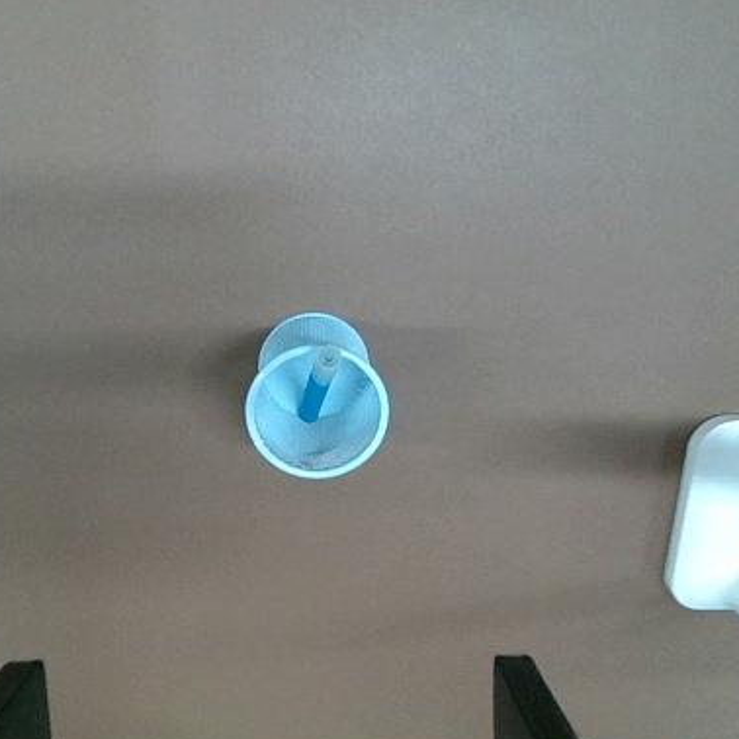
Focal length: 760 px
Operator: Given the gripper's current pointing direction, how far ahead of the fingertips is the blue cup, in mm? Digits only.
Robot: 360
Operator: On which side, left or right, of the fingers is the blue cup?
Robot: right
